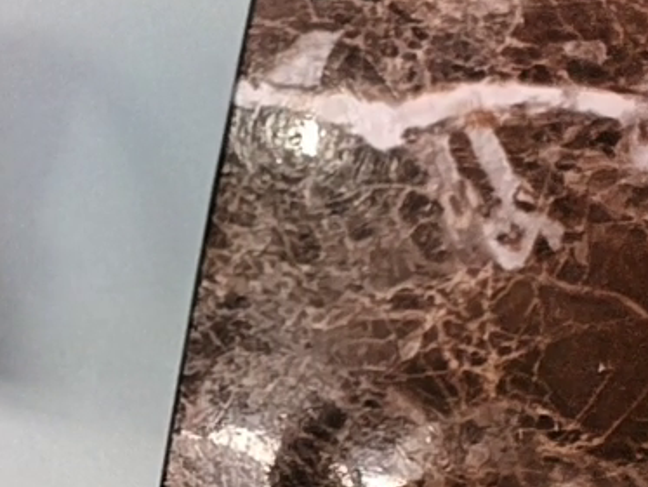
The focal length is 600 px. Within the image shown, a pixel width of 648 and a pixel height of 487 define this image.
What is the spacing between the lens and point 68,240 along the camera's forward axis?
0.392ft

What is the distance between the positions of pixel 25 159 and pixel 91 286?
0.036 metres

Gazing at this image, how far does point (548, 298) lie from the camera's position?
0.080 metres

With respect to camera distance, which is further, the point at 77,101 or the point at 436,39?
the point at 77,101

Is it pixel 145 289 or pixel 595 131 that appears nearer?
pixel 595 131

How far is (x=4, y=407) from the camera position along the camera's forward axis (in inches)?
5.44

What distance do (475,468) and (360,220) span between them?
4.2cm

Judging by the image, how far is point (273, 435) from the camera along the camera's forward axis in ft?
0.333

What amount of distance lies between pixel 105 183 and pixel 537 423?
0.296 feet

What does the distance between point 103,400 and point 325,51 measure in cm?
8.5

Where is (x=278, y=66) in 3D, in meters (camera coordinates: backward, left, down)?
(-0.095, 0.007, -0.029)

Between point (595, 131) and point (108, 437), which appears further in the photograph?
point (108, 437)

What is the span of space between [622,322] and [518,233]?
0.064 feet

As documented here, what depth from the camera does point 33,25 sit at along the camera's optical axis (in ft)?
0.396

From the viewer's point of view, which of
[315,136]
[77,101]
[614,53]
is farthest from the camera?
[77,101]

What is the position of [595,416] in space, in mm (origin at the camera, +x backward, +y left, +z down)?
(-77, -39, 24)

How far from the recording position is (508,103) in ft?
0.262

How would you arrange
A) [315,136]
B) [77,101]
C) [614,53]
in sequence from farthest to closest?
1. [77,101]
2. [315,136]
3. [614,53]

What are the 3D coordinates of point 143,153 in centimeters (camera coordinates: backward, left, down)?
(-10.8, 3.4, -1.7)

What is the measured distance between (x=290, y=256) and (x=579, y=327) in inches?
1.84

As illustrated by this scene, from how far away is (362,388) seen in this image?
94 millimetres

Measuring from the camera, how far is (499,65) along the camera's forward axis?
8.0 centimetres

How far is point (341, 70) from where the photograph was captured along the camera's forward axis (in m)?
0.090
